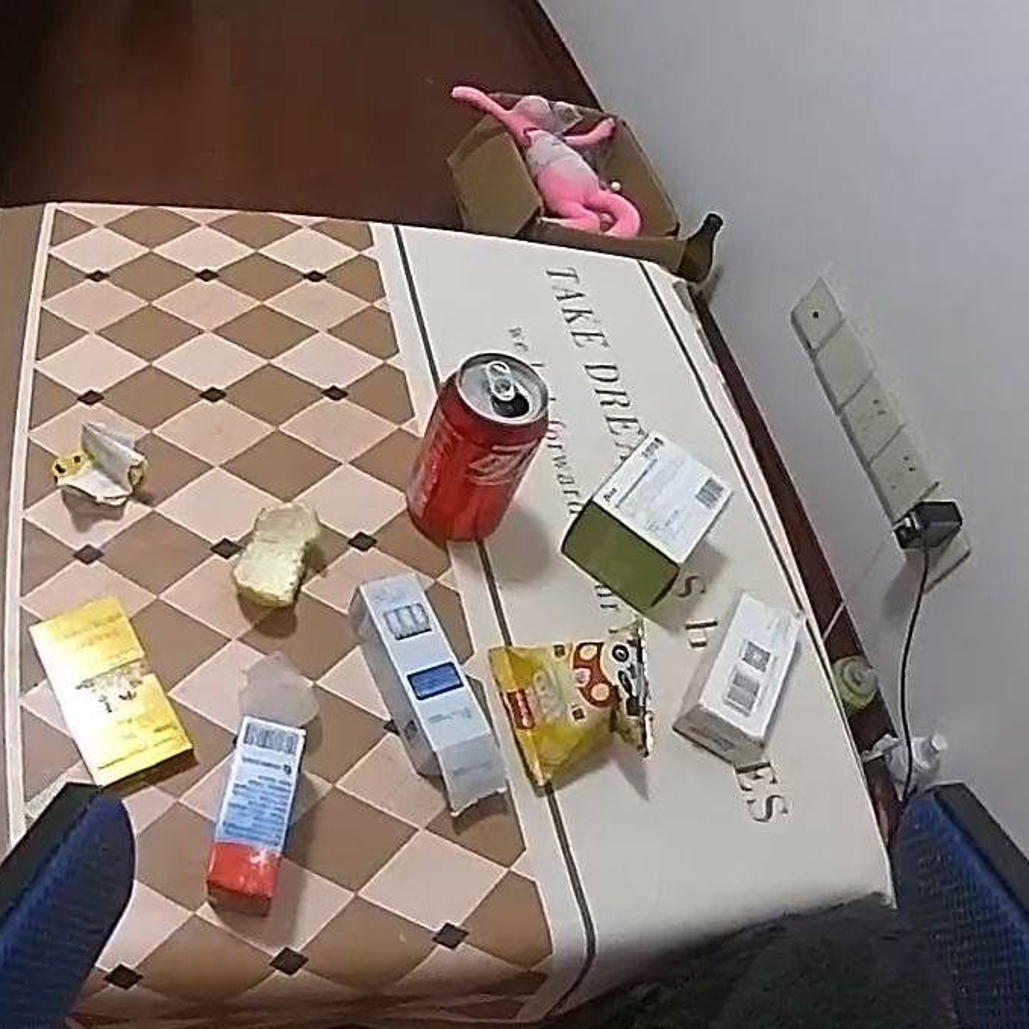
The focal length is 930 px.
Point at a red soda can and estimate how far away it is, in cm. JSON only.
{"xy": [476, 467], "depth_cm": 52.2}
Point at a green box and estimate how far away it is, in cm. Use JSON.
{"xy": [641, 520], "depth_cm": 56.3}
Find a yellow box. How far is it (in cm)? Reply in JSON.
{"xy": [112, 691], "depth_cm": 44.9}
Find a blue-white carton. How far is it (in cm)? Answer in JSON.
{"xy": [428, 697], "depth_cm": 48.1}
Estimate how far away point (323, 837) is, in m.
0.454
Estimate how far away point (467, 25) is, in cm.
200.2
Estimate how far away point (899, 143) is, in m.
1.036
